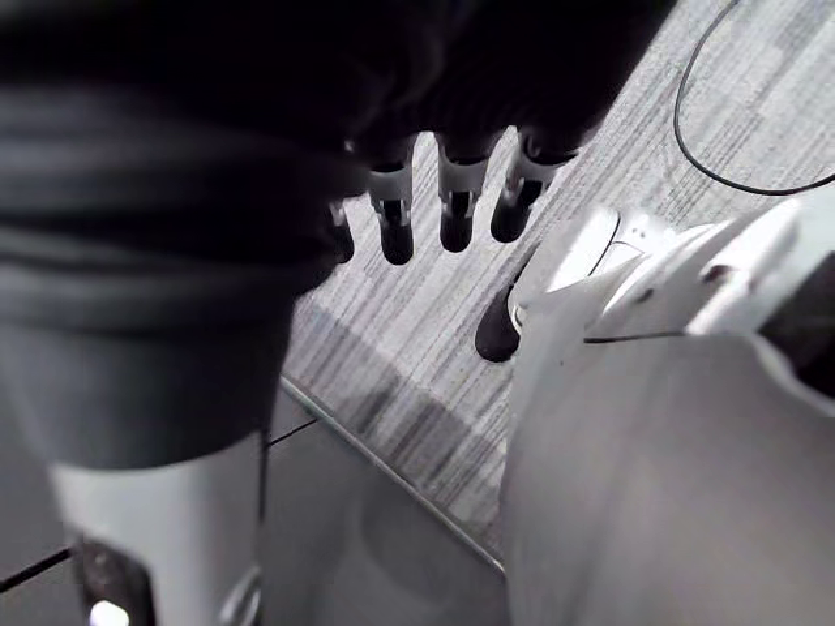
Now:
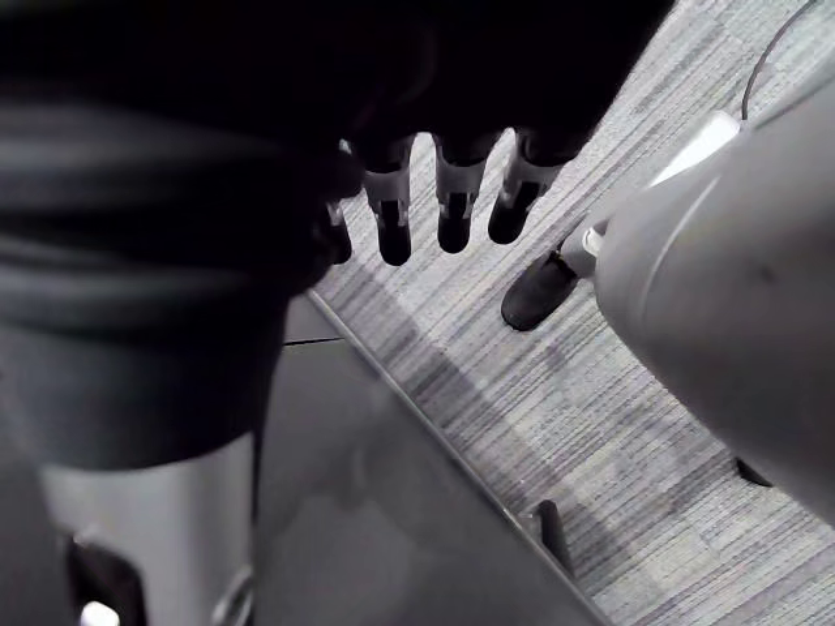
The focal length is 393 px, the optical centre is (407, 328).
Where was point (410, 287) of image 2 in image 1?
[386, 335]
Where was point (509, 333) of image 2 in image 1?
[486, 365]
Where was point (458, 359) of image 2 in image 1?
[443, 397]
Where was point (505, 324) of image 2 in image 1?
[481, 358]
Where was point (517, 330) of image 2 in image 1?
[493, 362]
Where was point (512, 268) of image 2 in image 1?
[478, 302]
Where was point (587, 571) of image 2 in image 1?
hidden
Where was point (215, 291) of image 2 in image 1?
on the gripper
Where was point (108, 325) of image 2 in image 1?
on the gripper
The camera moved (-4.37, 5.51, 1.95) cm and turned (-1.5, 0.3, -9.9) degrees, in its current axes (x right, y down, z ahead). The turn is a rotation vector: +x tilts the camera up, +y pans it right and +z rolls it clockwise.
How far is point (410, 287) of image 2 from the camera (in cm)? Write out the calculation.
Match in image 1: (386, 335)
Lens distortion: small
With the camera's turn undone = (386, 335) rotated by (1.5, -0.3, 9.9) degrees = (384, 321)
Disparity in y = 321 - 287 = 34 px
Pixels from centre = 321 - 328 = -7 px
Depth = (focal length · move down - pixels from centre · move ahead) / disparity = (393 · 5.51 - (-7) · 1.95) / 34 = (2165.43 - (-13.65)) / 34 = 2179.08 / 34 = 64.1 cm
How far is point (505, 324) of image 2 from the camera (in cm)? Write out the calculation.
Match in image 1: (481, 358)
Lens distortion: small
With the camera's turn undone = (481, 358) rotated by (1.5, -0.3, 9.9) degrees = (473, 360)
Disparity in y = 360 - 324 = 36 px
Pixels from centre = 360 - 328 = 32 px
Depth = (focal length · move down - pixels from centre · move ahead) / disparity = (393 · 5.51 - 32 · 1.95) / 36 = (2165.43 - 62.4) / 36 = 2103.03 / 36 = 58.4 cm
